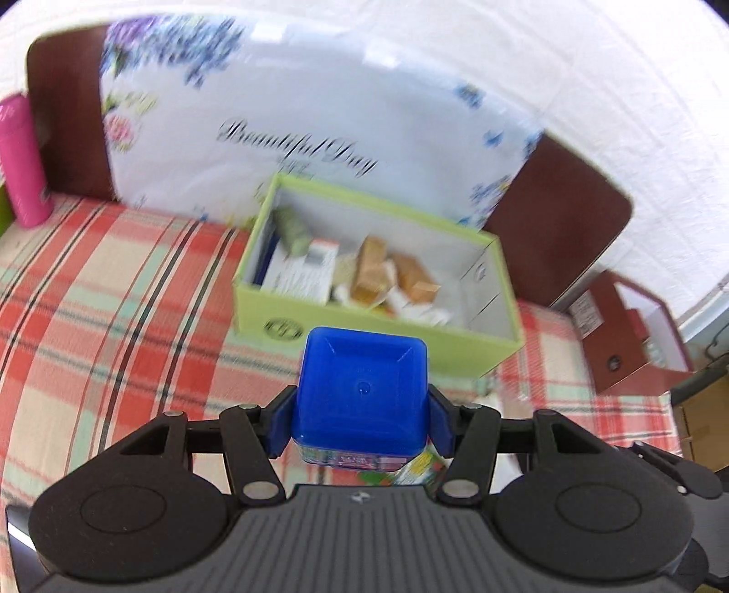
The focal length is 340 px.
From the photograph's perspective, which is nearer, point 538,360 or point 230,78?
point 230,78

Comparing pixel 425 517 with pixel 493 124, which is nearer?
pixel 425 517

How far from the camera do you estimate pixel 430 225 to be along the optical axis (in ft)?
1.273

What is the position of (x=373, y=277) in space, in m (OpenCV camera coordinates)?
(0.014, -0.032, 0.343)

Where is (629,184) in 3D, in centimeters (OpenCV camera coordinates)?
(37.3, -17.2, 33.3)

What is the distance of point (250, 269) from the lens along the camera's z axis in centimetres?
28.7

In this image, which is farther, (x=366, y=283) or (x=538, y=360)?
(x=538, y=360)

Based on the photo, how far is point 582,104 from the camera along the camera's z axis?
0.872ft

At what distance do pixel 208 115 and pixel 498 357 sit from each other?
0.389 metres

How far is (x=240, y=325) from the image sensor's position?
302 mm

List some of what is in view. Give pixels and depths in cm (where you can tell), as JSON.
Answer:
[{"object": "plaid tablecloth", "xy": [114, 297], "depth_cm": 29.1}, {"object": "open green storage box", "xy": [365, 319], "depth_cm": 28.0}, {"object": "blue square plastic box", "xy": [361, 392], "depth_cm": 13.2}, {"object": "pink bottle", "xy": [23, 160]}]

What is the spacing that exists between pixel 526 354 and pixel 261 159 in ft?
1.358

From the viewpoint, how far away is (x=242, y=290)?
256 millimetres

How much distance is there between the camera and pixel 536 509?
5.0 cm

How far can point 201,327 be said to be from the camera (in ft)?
1.019

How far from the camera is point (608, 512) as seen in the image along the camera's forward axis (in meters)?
0.044

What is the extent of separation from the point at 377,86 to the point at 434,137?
0.260 ft

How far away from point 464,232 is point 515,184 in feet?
0.286
